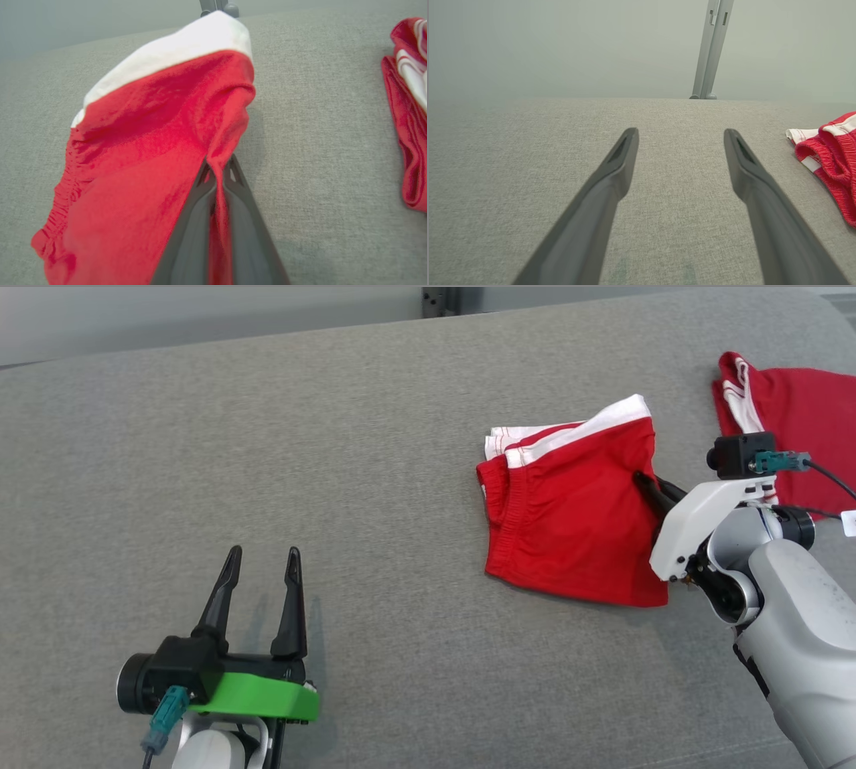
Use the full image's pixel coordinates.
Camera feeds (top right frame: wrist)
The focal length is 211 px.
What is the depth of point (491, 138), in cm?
24.5
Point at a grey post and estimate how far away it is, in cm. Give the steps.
Pixel: (714, 35)
Opposite edges: (703, 33), (725, 38)
Apparent size = sqrt((725 - 703)^2 + (38 - 33)^2) = 23 px
True size: about 7.1 cm
Depth = focal length * true size / apparent size = 211 * 7.1 / 23 = 65.1 cm
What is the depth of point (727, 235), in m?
0.18
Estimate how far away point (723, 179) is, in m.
0.23
